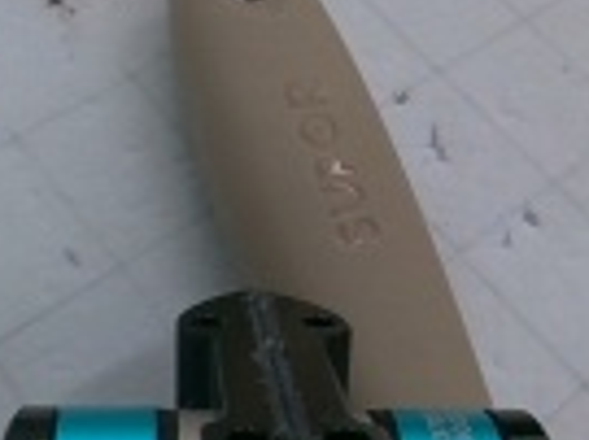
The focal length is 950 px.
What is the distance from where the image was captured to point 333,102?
108mm

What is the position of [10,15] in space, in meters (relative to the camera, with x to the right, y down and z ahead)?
(-0.042, -0.030, 0.138)

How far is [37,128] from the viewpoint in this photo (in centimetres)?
12.9

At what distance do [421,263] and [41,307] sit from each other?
0.05 m

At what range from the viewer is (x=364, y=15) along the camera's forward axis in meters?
0.15

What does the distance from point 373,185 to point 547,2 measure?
0.07 metres

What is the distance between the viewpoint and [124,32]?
14.1cm

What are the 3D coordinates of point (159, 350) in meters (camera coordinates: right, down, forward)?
(-0.017, 0.016, 0.115)

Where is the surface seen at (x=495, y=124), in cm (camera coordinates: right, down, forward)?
(2.8, -1.4, 14.6)

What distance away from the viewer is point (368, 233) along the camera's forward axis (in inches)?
3.99

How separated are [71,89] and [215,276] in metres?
0.04

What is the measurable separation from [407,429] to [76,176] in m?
0.07

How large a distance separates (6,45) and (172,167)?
31mm

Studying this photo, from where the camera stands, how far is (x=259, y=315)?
8.9cm

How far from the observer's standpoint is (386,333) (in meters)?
0.10

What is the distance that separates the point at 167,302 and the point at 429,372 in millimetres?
37

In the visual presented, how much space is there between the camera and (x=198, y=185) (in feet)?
0.42

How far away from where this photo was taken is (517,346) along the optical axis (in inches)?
4.98
